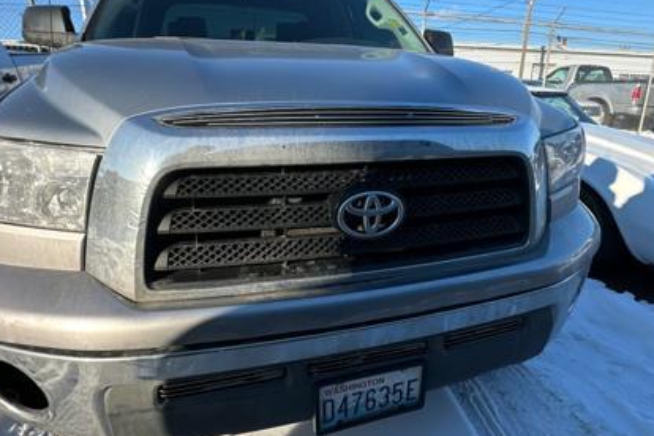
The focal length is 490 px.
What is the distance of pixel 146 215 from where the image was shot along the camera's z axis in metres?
1.21

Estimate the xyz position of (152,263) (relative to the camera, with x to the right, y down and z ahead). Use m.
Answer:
(-0.43, 0.11, 1.23)

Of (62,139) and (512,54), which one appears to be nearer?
(62,139)

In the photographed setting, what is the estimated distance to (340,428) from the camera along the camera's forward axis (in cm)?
144

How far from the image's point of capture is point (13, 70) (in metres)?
4.49

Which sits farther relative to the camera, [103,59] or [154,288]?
[103,59]

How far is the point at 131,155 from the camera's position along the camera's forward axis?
1.21m

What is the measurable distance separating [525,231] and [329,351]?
769 millimetres

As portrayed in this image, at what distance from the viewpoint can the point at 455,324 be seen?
145 cm

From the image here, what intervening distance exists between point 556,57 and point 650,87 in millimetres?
10307

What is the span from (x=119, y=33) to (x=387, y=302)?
6.56 feet

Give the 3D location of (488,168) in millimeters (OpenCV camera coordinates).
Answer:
(510, -157, 1528)

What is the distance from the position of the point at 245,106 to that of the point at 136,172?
1.04 ft

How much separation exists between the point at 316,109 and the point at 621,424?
183 centimetres

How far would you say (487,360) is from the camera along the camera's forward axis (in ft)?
5.15

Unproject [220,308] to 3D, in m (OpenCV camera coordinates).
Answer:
(-0.26, 0.22, 1.21)

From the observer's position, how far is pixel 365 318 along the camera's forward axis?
1323mm

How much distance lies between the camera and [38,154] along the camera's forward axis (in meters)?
1.29

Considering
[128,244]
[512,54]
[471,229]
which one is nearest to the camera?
[128,244]

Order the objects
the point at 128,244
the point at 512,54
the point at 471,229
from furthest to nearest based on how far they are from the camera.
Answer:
the point at 512,54, the point at 471,229, the point at 128,244

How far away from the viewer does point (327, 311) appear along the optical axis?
128cm

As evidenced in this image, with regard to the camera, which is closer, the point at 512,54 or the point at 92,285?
the point at 92,285

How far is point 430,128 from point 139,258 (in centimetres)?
85
